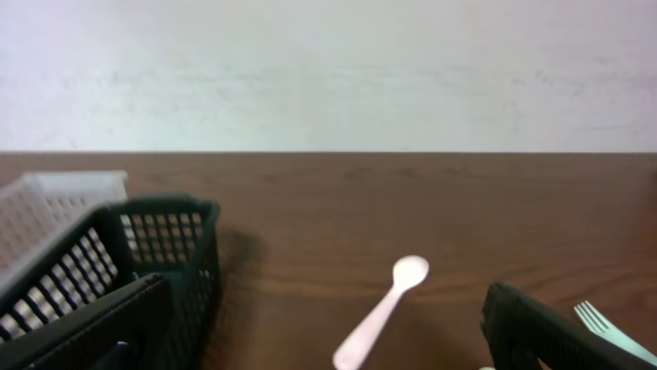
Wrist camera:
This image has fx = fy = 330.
**To bring the dark basket located at (142,236) to the spoon located at (412,266), is the motion to the right or to the left in the image? Return JSON.**
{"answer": "right"}

**Lateral avoidance of the white basket located at (46,198): which direction should the gripper move? Return JSON.**
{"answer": "right"}

**From the camera's view, does the white plastic fork located at (591,318) sit to the right or to the left of the white basket located at (46,198)? Return JSON.**
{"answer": "right"}

**Is 4 in forward too short, in the sense that the gripper's fingertips would stop short of the dark basket located at (142,236)? Return JSON.**
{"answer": true}

